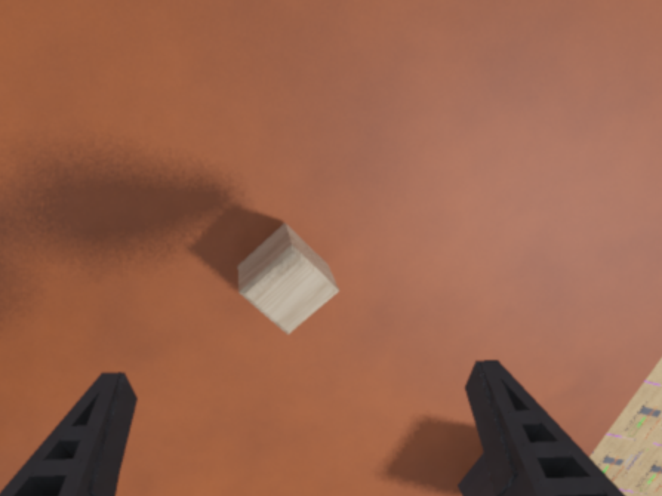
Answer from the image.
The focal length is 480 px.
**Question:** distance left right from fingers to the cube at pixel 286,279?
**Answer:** 0.4 centimeters to the left

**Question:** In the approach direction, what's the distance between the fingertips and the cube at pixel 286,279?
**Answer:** about 5.0 centimeters

